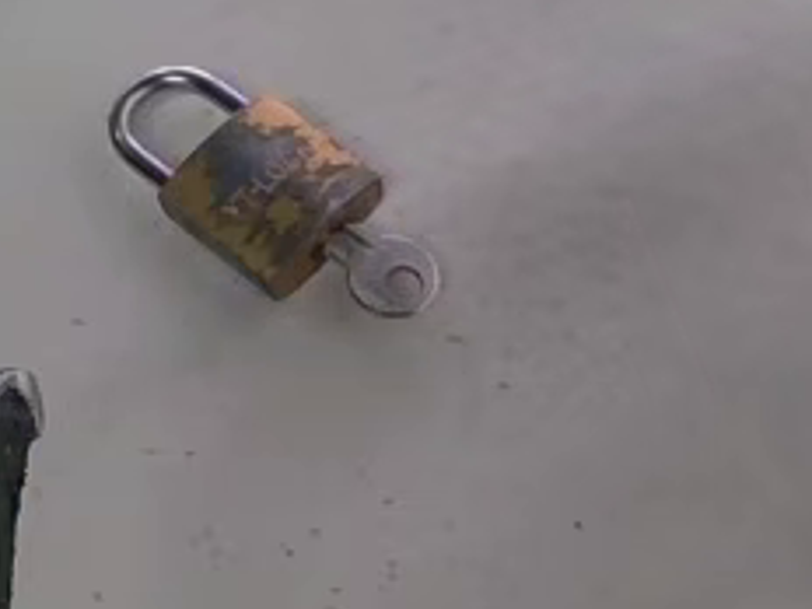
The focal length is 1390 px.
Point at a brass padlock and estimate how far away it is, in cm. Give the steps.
Location: (271, 190)
Edge pixels: (226, 262), (327, 132)
Span in the image = sqrt((327 - 226)**2 + (262 - 132)**2) = 165 px
Physical span ~ 2.4 cm
Distance = focal length * physical span / span in the image = 1390 * 2.4 / 165 = 20.2 cm
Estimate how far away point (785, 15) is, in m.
0.217
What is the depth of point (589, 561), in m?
0.177
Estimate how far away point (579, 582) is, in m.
0.176
